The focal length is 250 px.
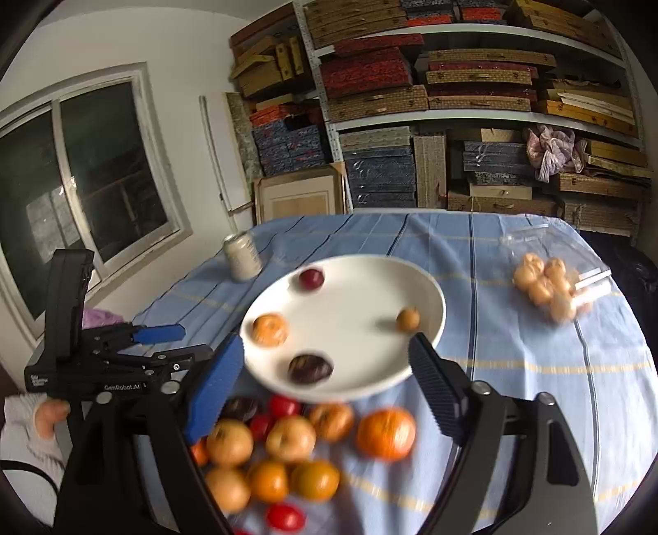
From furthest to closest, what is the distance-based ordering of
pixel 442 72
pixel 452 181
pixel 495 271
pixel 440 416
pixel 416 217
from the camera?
1. pixel 452 181
2. pixel 442 72
3. pixel 416 217
4. pixel 495 271
5. pixel 440 416

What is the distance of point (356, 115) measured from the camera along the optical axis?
114.9cm

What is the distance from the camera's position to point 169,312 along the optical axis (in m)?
0.46

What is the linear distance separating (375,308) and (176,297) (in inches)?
17.73

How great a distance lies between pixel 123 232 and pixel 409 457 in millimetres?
1546

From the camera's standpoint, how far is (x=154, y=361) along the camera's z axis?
15.0 centimetres

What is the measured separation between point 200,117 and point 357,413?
67.64 inches

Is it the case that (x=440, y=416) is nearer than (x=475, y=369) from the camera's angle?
Yes

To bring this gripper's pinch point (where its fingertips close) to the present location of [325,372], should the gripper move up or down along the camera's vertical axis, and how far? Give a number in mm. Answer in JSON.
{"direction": "down", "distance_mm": 66}

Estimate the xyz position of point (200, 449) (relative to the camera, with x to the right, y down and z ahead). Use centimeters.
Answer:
(-12.0, 17.2, 17.5)

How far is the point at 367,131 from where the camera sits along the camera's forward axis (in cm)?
122.1

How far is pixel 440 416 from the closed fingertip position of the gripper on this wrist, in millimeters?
70

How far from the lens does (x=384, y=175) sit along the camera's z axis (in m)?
1.31

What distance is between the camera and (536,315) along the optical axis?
248 millimetres

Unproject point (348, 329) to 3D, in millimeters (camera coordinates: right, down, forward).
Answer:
(30, 75, 316)

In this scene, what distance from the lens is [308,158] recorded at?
1.50m

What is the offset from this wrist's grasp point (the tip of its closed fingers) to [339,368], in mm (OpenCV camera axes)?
(14, 72, 136)

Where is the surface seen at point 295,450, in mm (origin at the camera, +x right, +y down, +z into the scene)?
(-25, 149, 171)

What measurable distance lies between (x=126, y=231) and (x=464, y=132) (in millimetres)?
1909

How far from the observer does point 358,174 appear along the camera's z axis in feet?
4.50

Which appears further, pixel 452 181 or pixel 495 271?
pixel 452 181

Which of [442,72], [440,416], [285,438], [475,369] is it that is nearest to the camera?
[440,416]

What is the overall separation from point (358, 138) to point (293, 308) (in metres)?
1.21

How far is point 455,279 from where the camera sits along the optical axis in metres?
0.36

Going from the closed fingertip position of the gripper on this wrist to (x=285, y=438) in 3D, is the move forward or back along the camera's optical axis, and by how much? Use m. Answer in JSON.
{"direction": "forward", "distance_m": 0.050}

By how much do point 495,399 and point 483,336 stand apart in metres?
0.24

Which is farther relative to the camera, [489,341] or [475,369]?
[489,341]
